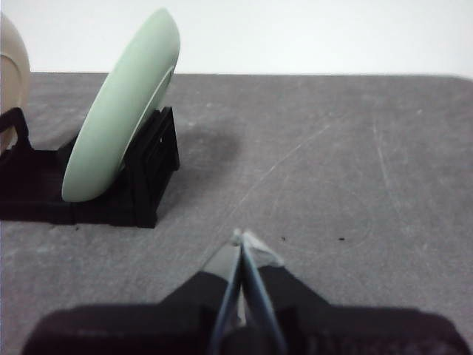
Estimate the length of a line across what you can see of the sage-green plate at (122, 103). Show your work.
Real span ~ 17.7 cm
Opposite edges: (67, 201), (174, 22)
Span in pixels = sqrt((174 - 67)**2 + (201 - 22)**2) = 209 px
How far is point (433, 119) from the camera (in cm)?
52.3
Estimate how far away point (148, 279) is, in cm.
26.9
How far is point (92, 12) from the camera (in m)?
0.702
